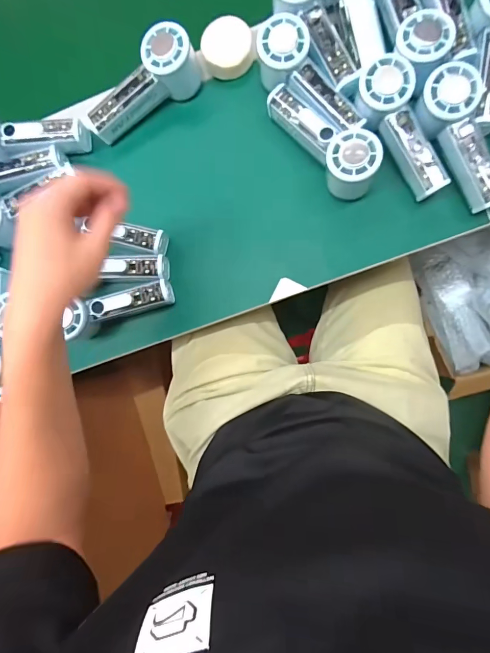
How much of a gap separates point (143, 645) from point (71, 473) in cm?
19.3

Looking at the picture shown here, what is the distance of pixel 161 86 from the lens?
17.60 inches

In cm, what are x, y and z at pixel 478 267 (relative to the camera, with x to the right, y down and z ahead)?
(44.3, -11.2, 69.4)

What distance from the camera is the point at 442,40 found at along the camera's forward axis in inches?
14.93

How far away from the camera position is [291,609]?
202 mm

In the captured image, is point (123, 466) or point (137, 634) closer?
point (137, 634)

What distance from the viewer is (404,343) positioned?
510 mm

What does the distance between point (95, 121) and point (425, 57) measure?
0.380 meters

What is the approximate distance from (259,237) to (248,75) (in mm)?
200

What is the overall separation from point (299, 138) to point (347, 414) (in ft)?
1.103

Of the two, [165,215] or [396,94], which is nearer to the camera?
[396,94]

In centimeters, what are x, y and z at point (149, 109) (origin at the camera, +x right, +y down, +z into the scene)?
(-12.1, -27.5, 46.1)

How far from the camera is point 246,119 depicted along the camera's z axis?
1.577 feet

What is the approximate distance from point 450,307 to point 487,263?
0.100 m

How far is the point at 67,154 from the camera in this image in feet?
1.544

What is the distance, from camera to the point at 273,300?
463 mm

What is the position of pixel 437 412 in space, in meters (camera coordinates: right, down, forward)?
(0.262, 0.118, 0.497)

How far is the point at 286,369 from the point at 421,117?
350mm

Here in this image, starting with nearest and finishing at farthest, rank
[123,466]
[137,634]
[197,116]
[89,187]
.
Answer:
[137,634] → [89,187] → [197,116] → [123,466]

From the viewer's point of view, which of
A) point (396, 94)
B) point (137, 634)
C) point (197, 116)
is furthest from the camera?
point (197, 116)

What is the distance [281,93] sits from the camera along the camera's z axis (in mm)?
422

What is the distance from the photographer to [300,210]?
1.643 ft

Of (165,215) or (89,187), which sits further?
(165,215)
